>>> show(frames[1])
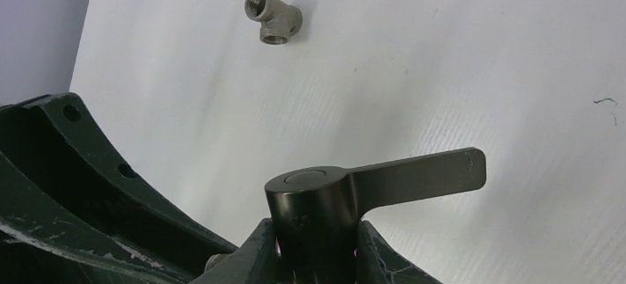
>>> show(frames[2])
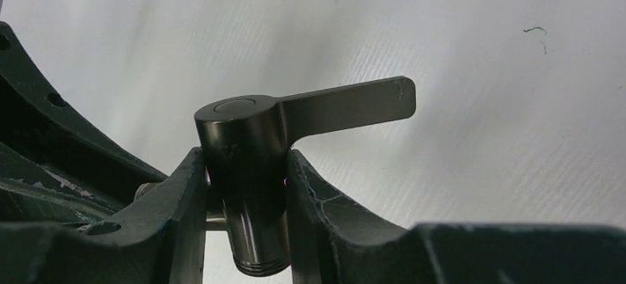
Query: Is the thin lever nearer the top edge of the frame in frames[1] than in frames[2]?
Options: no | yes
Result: no
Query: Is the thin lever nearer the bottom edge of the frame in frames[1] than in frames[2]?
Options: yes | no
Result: yes
